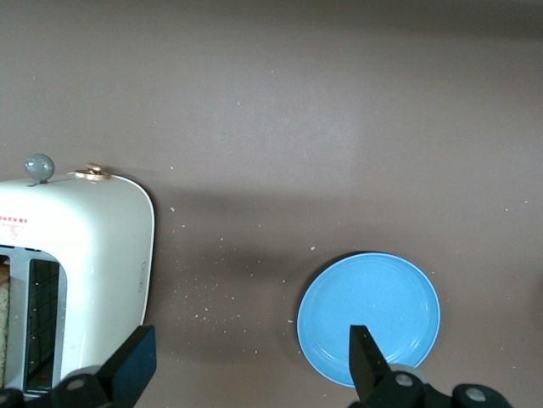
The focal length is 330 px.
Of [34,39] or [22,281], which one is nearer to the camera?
[22,281]

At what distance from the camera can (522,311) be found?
480 mm

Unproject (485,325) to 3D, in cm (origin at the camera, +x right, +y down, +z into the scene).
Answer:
(31.2, 17.4, 48.2)

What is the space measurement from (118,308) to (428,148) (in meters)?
0.427

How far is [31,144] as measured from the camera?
1.372 ft

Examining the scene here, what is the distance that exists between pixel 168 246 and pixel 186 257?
0.028 metres

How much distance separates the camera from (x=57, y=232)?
0.901 ft

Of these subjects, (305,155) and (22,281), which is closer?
(22,281)

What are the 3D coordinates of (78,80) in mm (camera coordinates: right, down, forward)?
(-246, -159, 409)

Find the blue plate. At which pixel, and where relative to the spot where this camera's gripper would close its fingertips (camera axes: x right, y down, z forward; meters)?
[369,315], offset (0.145, 0.092, 0.302)

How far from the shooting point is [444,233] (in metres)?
0.458

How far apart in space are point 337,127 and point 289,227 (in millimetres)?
146

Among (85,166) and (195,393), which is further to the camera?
(195,393)

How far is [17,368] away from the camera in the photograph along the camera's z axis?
29.7cm

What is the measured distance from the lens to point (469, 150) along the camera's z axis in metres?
0.442

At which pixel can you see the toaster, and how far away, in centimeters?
[94, 256], 28.8 centimeters

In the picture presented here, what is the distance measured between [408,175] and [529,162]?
0.169 metres

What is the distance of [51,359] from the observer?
32.5cm

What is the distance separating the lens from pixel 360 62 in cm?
42.0
